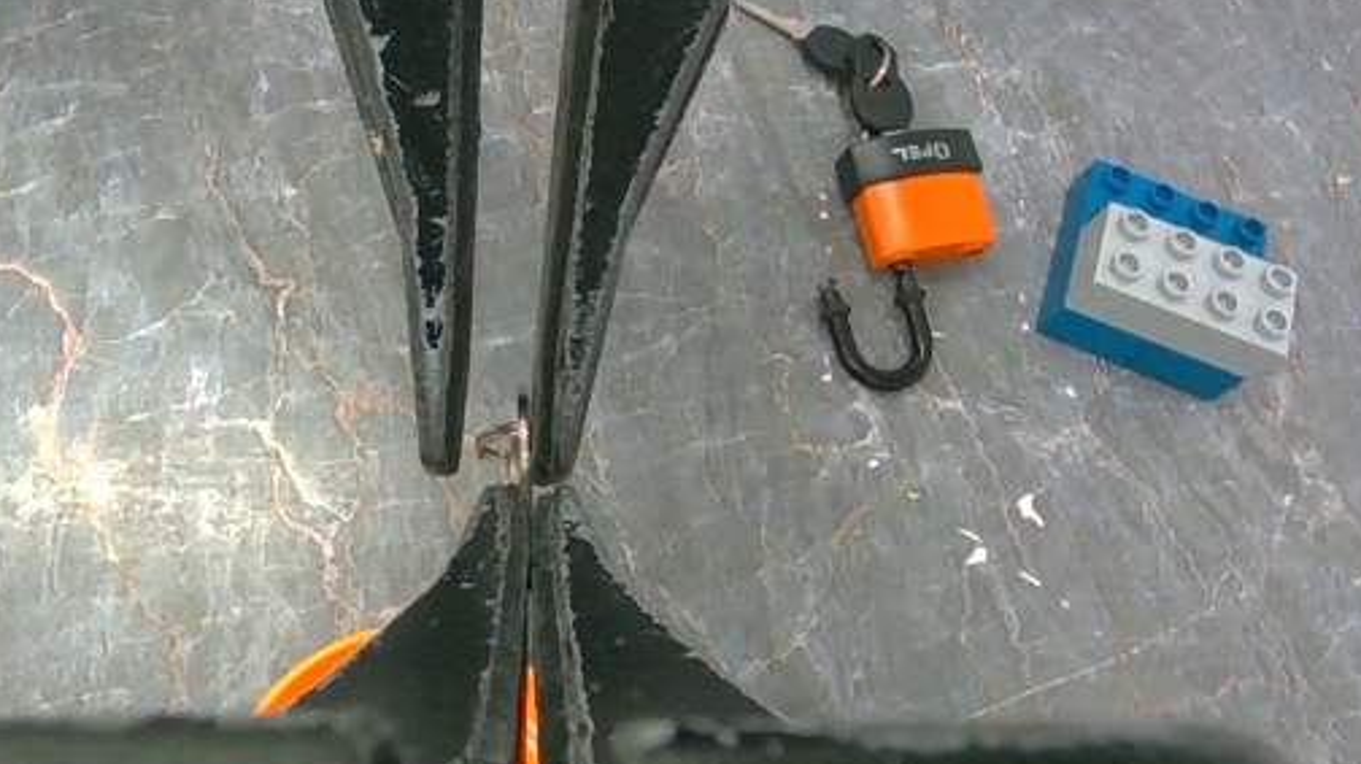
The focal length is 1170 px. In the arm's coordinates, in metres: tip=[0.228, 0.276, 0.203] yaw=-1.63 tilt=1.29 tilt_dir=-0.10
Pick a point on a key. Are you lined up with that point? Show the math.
Key: at (881, 101)
Going straight down, the gripper lands at: (445, 703)
Offset right in the picture ≈ 0.144 m
Offset up in the picture ≈ 0.203 m
Picture right, in the arm's axes = (cos(yaw), sin(yaw)) = (cos(-1.63), sin(-1.63)) = (-0.059, -0.998)
Picture up, in the arm's axes = (-sin(yaw), cos(yaw)) = (0.998, -0.059)
Move = offset right × picture right + offset up × picture up = 0.144 × (-0.059, -0.998) + 0.203 × (0.998, -0.059) = (0.194, -0.156) m
Goal = tip + move = (0.228, 0.276) + (0.194, -0.156) = (0.422, 0.120) m
Distance to move = √(0.194² + (-0.156)²) = 0.249 m
Lined up (within 0.02 m)? 0.249 ≥ 0.02, so no
